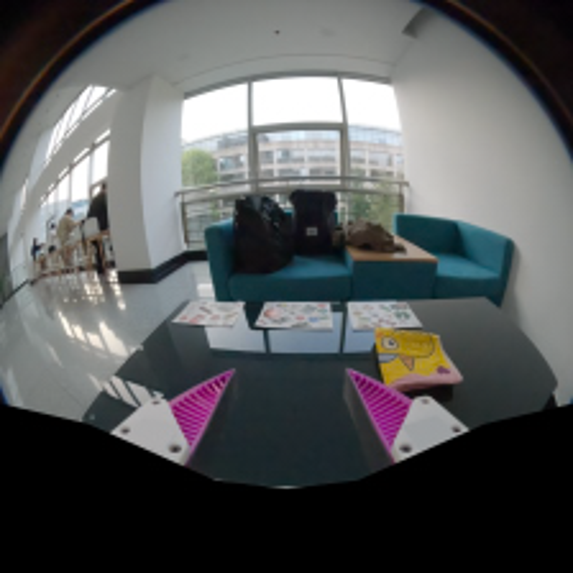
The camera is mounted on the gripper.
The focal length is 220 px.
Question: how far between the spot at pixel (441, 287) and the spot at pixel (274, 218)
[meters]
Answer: 1.00 meters

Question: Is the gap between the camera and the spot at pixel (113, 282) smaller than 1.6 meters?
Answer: no

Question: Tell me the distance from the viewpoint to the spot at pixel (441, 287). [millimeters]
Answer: 974 millimeters

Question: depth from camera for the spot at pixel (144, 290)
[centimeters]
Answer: 225 centimeters

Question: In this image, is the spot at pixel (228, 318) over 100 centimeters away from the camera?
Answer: no

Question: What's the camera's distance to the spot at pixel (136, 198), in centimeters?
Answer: 214 centimeters

